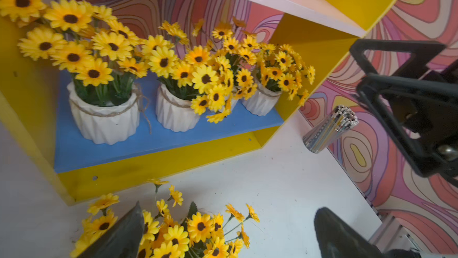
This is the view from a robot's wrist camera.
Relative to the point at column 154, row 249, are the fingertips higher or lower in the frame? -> Higher
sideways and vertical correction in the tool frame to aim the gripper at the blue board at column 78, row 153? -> 22 cm left; 7 cm down
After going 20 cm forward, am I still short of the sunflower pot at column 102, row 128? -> No
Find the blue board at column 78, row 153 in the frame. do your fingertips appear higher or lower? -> Lower
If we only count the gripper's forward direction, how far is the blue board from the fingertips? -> 15 cm
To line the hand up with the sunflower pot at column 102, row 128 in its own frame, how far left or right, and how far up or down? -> 18 cm left; 4 cm down
